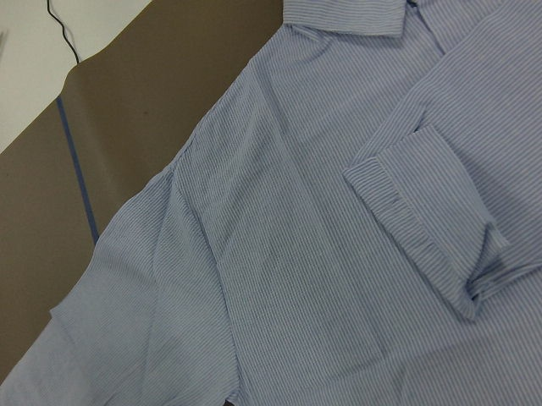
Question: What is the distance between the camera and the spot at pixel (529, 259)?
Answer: 23.4 cm

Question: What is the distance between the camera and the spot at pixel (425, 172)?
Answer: 27.2 cm

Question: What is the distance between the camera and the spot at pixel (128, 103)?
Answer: 43.7 cm

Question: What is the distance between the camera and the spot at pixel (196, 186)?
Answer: 37.7 cm

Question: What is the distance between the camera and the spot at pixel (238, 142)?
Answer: 36.1 cm

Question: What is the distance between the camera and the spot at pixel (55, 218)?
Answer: 47.6 cm

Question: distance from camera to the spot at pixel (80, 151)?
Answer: 46.8 cm

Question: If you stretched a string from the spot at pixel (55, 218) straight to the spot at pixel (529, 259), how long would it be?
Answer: 48.4 cm

